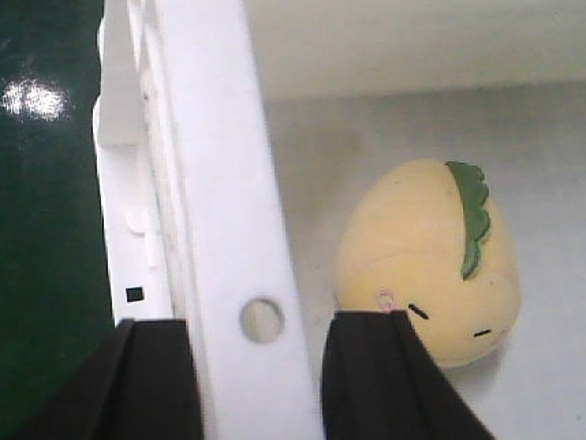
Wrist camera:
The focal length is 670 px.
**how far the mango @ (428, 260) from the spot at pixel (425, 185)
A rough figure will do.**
Approximately 4 cm.

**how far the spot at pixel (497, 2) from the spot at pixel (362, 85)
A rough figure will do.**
Approximately 8 cm.

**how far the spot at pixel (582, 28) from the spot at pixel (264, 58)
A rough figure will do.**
Approximately 17 cm.

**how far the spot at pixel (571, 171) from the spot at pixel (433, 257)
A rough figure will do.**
Approximately 17 cm.

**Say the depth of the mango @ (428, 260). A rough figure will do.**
Approximately 26 cm.

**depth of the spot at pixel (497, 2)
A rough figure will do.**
Approximately 30 cm.

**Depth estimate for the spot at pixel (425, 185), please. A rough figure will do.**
Approximately 28 cm.

